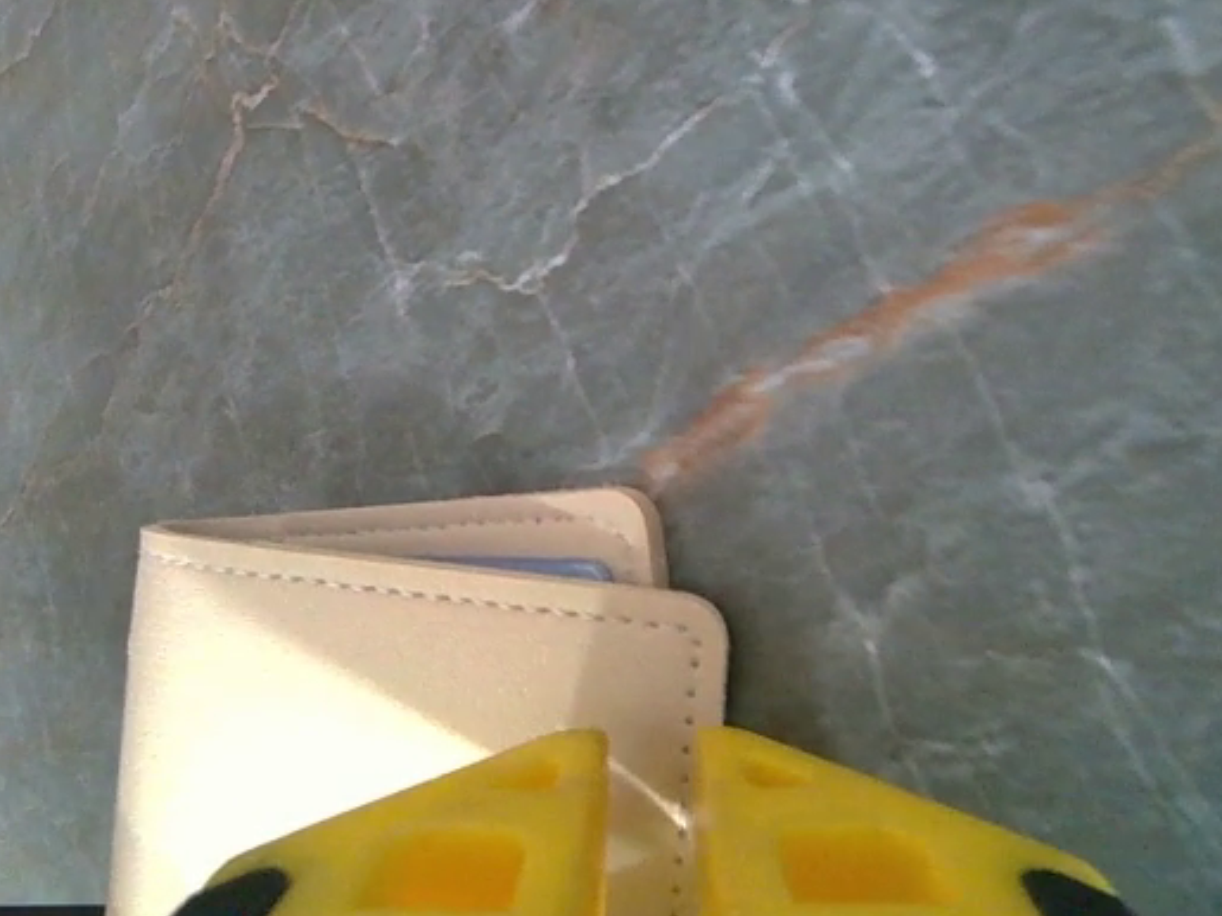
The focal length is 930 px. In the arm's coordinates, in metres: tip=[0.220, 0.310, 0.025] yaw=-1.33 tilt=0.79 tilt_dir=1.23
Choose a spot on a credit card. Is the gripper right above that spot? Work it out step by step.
Credit card: at (570, 568)
Spot straight below the gripper: (655, 772)
Gap right in the picture ≈ -0.016 m
Gap up in the picture ≈ 0.018 m
Picture right, in the arm's axes = (cos(yaw), sin(yaw)) = (cos(-1.33), sin(-1.33)) = (0.238, -0.971)
Picture up, in the arm's axes = (-sin(yaw), cos(yaw)) = (0.971, 0.238)
Move = gap right * picture right + gap up * picture up = -0.016 * (0.238, -0.971) + 0.018 * (0.971, 0.238) = (0.014, 0.020) m
Target = tip + move = (0.220, 0.310) + (0.014, 0.020) = (0.234, 0.330) m
Distance to move = sqrt(0.014^2 + 0.020^2) = 0.024 m
Lined up (within 0.02 m)? 0.024 >= 0.02, so no
